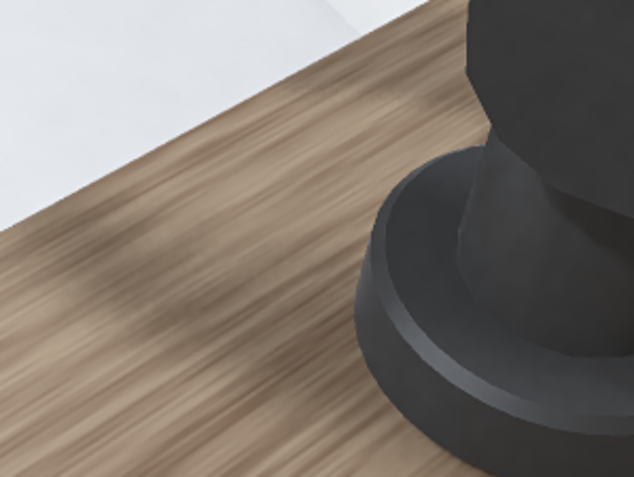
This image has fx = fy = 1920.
Let me know the depth of pixel <620, 107>. Report lengths in mm.
490
Estimate the distance from the camera to pixel <223, 147>. Report lengths in mm.
666
What's the distance from my viewpoint to pixel <469, 109> (mm)?
704
Estimate depth: pixel <531, 435>. Report lengths in mm.
562
What is the depth value of pixel <632, 378> (mm)?
572
